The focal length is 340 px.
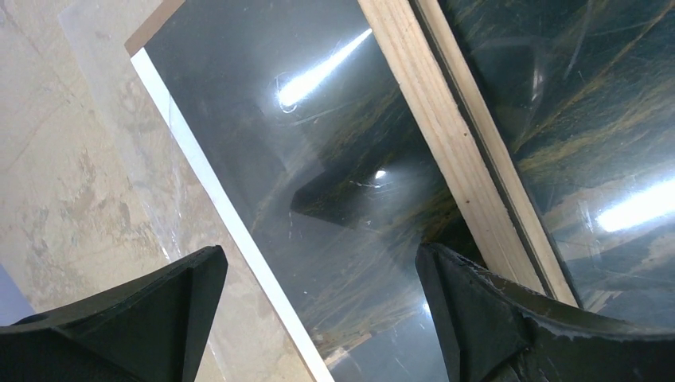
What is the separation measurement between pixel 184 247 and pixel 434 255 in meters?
0.161

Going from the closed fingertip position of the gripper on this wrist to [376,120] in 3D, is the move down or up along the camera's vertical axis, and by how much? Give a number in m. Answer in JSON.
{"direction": "up", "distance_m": 0.056}

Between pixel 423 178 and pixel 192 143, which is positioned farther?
pixel 192 143

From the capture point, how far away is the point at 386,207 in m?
0.155

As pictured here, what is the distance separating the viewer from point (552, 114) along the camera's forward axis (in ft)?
0.395

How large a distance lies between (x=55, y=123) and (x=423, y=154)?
0.252 meters

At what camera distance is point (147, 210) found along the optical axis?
22.3 centimetres

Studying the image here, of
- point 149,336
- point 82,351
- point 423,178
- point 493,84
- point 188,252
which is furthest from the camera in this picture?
point 188,252

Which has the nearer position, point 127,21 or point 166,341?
point 166,341

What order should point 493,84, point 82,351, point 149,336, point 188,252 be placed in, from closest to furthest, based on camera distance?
point 82,351 < point 149,336 < point 493,84 < point 188,252

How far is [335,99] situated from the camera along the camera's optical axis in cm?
15.0

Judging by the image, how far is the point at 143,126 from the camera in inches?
7.95

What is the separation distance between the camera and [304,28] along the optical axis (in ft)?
0.480

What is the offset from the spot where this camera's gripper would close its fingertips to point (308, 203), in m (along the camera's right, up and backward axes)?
(-0.009, 0.020, -0.023)

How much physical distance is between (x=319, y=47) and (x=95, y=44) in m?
0.147

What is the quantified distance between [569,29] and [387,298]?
13.2cm

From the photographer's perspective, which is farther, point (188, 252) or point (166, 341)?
point (188, 252)

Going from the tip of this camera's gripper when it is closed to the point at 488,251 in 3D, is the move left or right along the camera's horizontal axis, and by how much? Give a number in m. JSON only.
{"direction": "right", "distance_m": 0.065}

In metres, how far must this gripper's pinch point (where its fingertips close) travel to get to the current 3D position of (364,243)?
0.025

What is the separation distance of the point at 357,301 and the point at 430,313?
0.037m

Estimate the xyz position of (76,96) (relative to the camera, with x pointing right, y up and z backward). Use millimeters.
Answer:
(-171, 63, -218)

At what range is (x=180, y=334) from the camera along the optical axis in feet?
0.349

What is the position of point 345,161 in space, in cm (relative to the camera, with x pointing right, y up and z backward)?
(0.1, 1.5, -15.7)

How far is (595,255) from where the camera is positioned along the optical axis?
12.8cm

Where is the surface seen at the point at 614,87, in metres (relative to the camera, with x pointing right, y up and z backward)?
(0.090, 0.035, -0.111)

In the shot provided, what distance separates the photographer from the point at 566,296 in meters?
0.135

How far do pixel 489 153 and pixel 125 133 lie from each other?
0.682 feet
